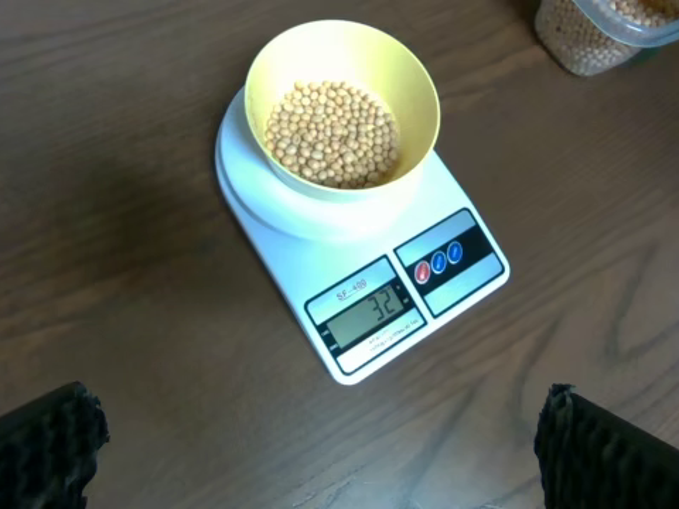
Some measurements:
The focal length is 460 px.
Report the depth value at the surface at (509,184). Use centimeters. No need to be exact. around 37 cm
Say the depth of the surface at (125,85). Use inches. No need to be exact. around 14 in
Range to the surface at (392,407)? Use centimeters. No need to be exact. around 31 cm
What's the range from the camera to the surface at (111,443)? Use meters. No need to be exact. around 0.28 m
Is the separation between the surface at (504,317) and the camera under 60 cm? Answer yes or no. yes
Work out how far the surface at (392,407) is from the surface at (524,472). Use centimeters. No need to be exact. around 10 cm
